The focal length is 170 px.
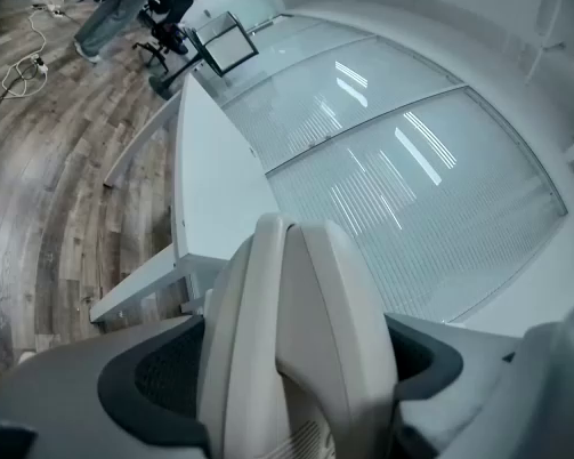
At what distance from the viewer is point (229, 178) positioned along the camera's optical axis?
0.489 metres

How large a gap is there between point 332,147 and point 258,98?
943 millimetres

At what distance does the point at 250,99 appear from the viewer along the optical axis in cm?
134.9

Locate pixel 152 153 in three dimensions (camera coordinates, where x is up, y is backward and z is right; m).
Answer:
(0.637, -1.179, -1.129)

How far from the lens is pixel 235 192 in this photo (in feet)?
1.582

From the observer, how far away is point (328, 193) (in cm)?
85.6

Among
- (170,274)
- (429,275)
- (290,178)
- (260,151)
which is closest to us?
(170,274)

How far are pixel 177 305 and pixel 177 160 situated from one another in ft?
3.049

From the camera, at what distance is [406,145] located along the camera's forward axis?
0.762 m

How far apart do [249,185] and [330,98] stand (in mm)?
958

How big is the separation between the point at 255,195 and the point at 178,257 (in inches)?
16.96

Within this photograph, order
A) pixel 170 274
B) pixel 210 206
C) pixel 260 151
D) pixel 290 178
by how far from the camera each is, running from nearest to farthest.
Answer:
pixel 170 274 < pixel 210 206 < pixel 290 178 < pixel 260 151

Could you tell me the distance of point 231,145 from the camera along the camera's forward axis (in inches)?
25.31

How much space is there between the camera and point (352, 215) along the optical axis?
78.5 centimetres

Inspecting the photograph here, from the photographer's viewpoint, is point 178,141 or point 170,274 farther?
point 178,141

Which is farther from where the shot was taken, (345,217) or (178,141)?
(345,217)

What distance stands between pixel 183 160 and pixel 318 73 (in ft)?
4.993

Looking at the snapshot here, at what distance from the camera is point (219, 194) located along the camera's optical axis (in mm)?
388

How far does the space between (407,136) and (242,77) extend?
1.926 meters

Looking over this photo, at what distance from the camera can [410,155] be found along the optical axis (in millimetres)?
744

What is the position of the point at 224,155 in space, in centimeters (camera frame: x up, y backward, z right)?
(24.0, -52.3, -20.5)

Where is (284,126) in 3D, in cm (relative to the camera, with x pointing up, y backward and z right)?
(71.3, -108.8, -2.0)

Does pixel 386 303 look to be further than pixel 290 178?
No
